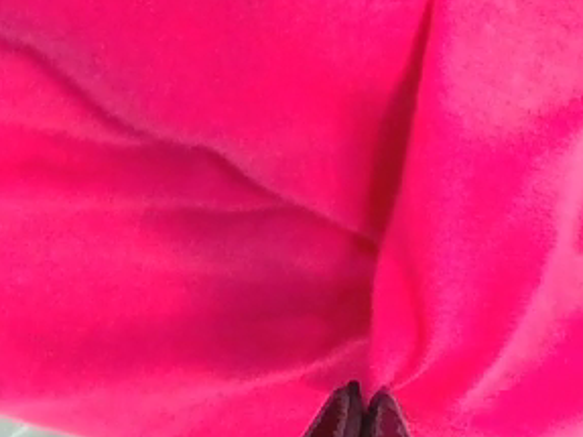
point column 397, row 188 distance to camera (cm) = 14.1
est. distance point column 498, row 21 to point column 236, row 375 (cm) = 8.5
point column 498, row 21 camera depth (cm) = 12.0
